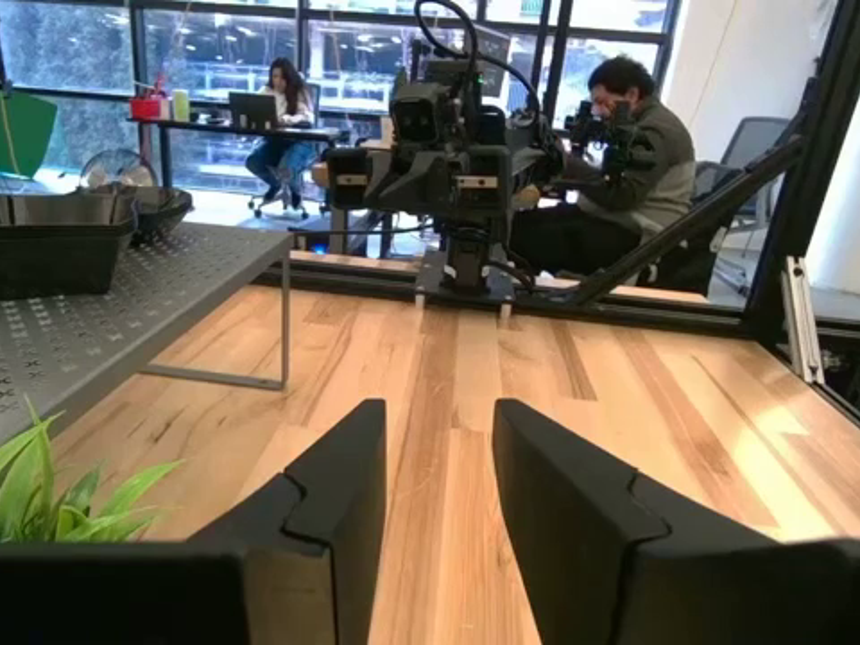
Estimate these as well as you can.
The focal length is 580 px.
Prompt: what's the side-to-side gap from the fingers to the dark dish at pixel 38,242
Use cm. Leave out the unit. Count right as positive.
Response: -18.2

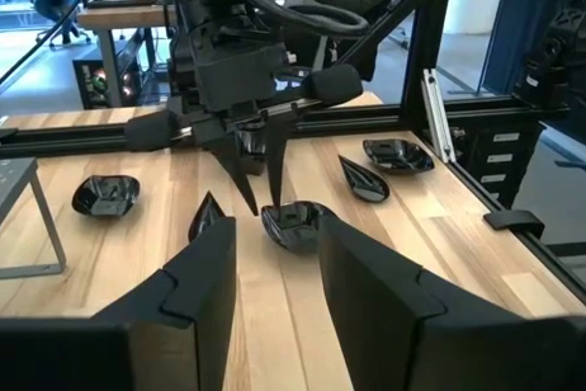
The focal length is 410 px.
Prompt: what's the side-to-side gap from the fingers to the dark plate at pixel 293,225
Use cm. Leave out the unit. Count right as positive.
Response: 4.7

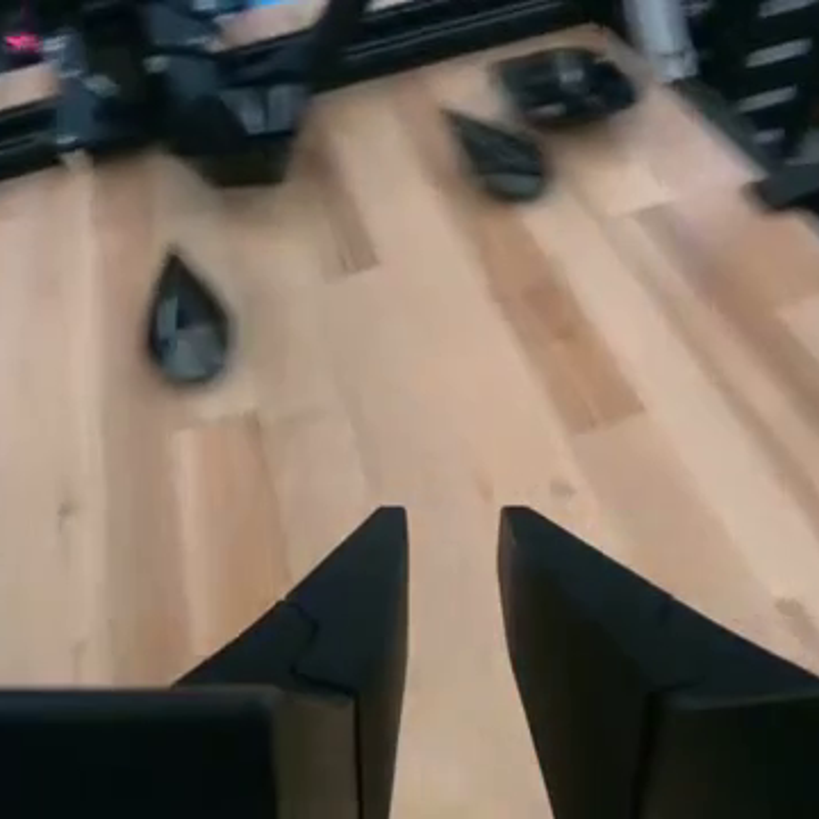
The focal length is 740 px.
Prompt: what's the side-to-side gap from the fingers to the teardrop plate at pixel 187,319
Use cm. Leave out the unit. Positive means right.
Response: -12.0

